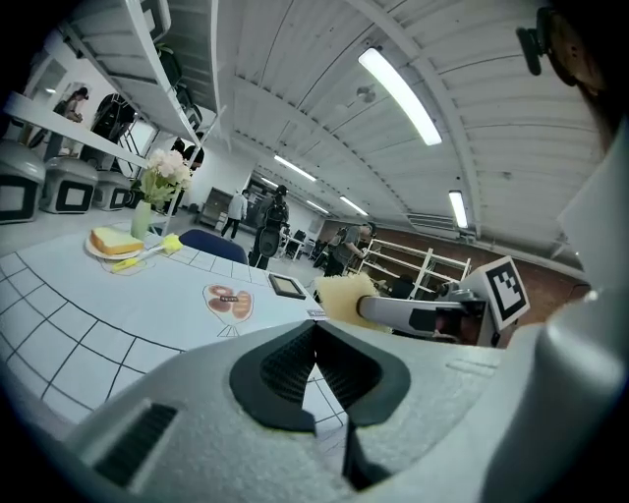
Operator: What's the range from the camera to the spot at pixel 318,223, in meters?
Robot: Roughly 4.820 m.
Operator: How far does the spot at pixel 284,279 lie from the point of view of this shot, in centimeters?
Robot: Roughly 61.9 cm.
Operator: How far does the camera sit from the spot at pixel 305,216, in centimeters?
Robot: Roughly 468.3 cm.
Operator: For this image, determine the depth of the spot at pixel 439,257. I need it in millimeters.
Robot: Roughly 3119 mm.
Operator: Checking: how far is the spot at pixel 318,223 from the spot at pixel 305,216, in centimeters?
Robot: Roughly 50.6 cm.
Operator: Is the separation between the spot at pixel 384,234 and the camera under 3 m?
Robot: No.
